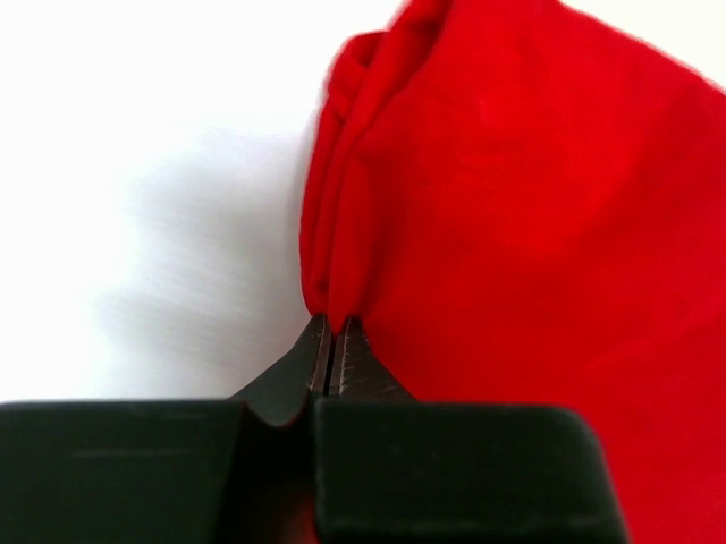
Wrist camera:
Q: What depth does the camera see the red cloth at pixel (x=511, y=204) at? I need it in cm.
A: The depth is 14.9 centimetres.
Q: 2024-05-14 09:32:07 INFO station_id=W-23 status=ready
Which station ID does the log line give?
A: The log line gives the station ID as W-23.
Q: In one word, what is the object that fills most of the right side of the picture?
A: Cloth
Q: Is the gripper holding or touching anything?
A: Yes, the gripper's tips are pinching the edge of a red cloth.
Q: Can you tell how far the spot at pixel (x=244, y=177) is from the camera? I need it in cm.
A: I'd say 14.6 centimetres.
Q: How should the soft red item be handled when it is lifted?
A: Grip a folded edge firmly and lift it slowly so that it doesn't slip or bunch up.
